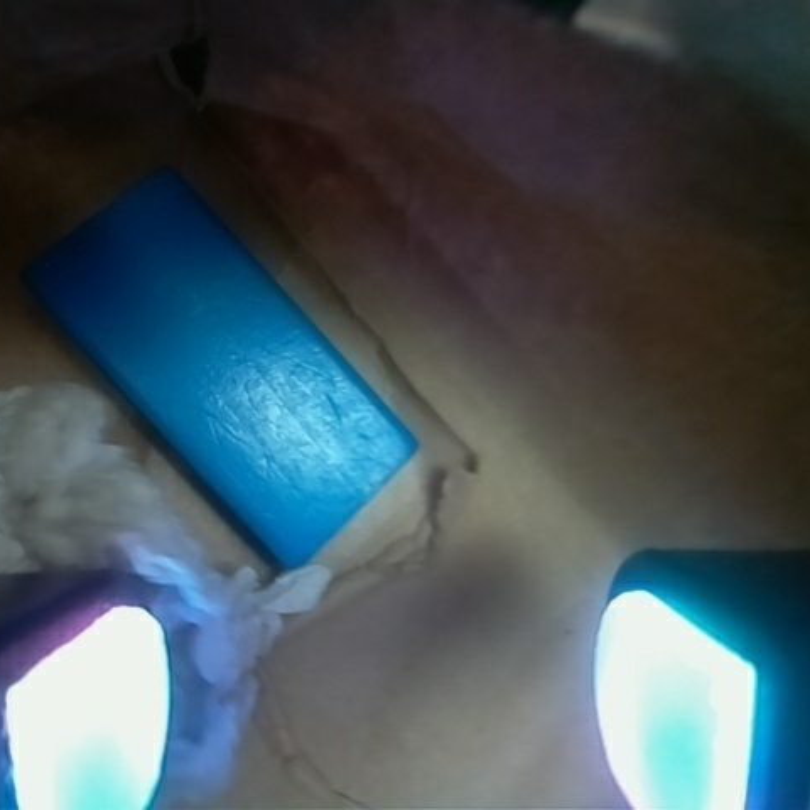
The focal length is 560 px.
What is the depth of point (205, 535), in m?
0.095
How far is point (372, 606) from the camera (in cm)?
10.2
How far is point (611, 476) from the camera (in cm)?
10.9
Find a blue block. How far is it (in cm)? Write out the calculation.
Pixel: (159, 294)
Opposite edges: (93, 220), (356, 512)
Span in pixels = sqrt((356 - 93)^2 + (512 - 220)^2) = 393 px
Actual span ≈ 6.4 cm
Depth = focal length * actual span / span in pixels = 560 * 6.4 / 393 = 9.1 cm
